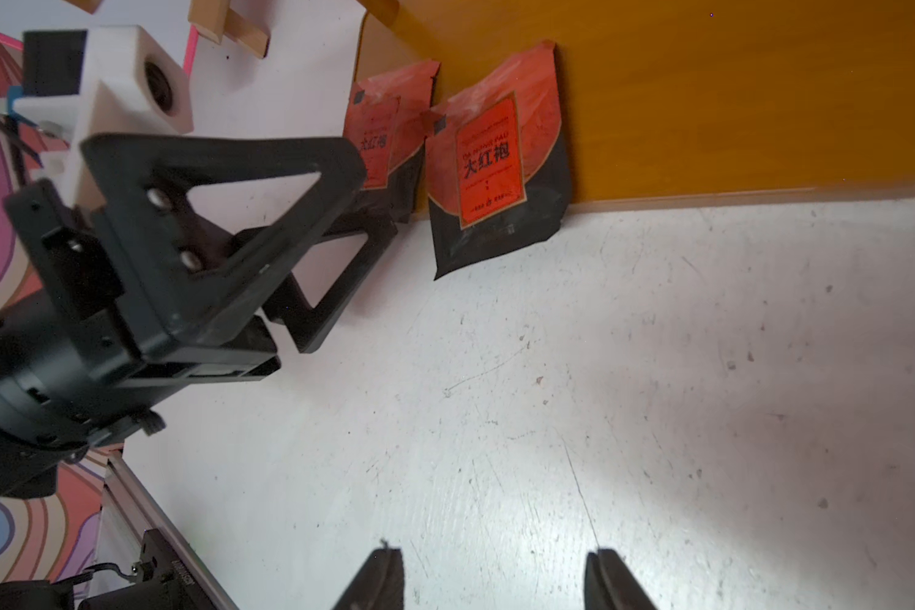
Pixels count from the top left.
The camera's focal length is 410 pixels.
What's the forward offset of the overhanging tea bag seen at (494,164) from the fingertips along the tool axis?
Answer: around 0.149 m
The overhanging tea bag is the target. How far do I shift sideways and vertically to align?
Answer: 0.005 m to the left, 0.070 m up
